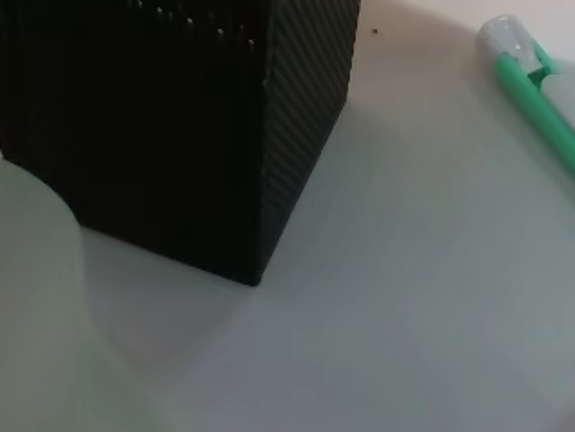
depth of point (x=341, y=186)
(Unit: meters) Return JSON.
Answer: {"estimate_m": 0.314}
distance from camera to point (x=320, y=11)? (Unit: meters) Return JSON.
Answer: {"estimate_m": 0.248}
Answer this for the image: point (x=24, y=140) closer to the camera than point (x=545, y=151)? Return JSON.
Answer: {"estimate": true}
